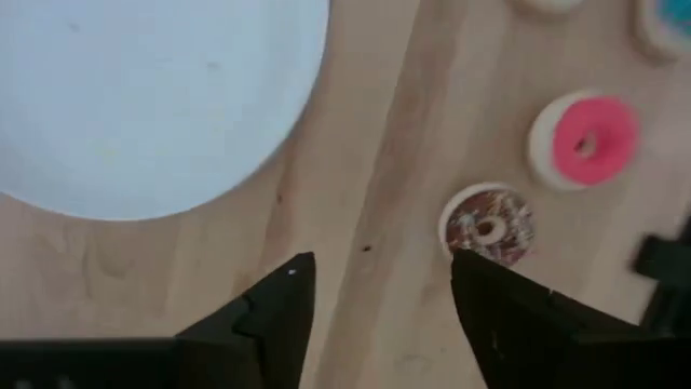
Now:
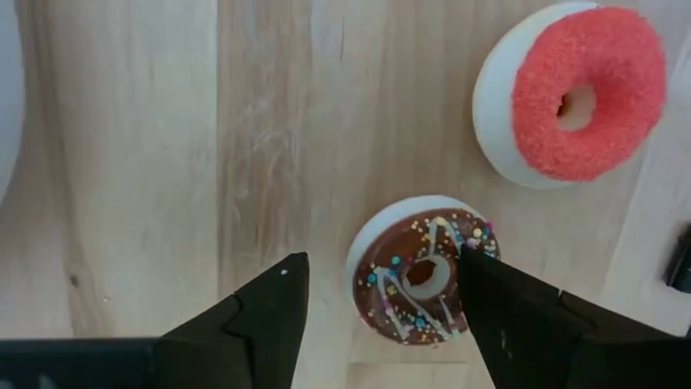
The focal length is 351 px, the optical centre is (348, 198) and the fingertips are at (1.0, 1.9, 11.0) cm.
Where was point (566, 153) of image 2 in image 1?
[579, 169]
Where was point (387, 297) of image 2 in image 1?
[466, 234]
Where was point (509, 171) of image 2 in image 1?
[545, 174]
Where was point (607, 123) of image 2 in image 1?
[603, 156]
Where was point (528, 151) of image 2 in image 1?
[557, 166]
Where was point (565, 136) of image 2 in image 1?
[579, 160]
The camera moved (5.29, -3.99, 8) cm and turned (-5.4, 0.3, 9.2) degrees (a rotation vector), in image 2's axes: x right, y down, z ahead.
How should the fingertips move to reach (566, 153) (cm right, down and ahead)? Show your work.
In image 1: (579, 169)
Lens distortion: small
Without the rotation = (579, 169) rotated by (5.4, -0.3, -9.2) degrees = (570, 98)
Disparity in y = 98 - 153 = -55 px
Pixels from centre = 98 - 198 = -100 px
Depth = (focal length × move down - pixels from centre × move ahead) / disparity = (351 × (-3.99) - (-100) × 8) / (-55) = (-1400.49 - (-800)) / (-55) = -600.49 / (-55) = 10.9 cm
Right of the camera = (x - centre x) × depth / focal length = (566 - 348) × 10.9 / 351 = 6.8 cm
Down from the camera = (y - centre y) × depth / focal length = (153 - 198) × 10.9 / 351 = -1.4 cm
Offset = (right, down, depth) - fingertips = (6.8, -1.4, 10.9) - (1.0, 1.9, 11.0) = (5.8, -3.3, -0.1) cm
If I closed now, would that point be between the fingertips? no
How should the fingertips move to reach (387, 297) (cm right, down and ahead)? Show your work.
In image 1: (466, 234)
Lens distortion: small
Without the rotation = (466, 234) rotated by (5.4, -0.3, -9.2) degrees = (465, 182)
Disparity in y = 182 - 297 = -115 px
Pixels from centre = 182 - 198 = -16 px
Depth = (focal length × move down - pixels from centre × move ahead) / disparity = (351 × (-3.99) - (-16) × 8) / (-115) = (-1400.49 - (-128)) / (-115) = -1272.49 / (-115) = 11.1 cm
Right of the camera = (x - centre x) × depth / focal length = (387 - 348) × 11.1 / 351 = 1.2 cm
Down from the camera = (y - centre y) × depth / focal length = (297 - 198) × 11.1 / 351 = 3.1 cm
Offset = (right, down, depth) - fingertips = (1.2, 3.1, 11.1) - (1.0, 1.9, 11.0) = (0.2, 1.2, 0.1) cm
If I closed now, would that point be between the fingertips? maybe
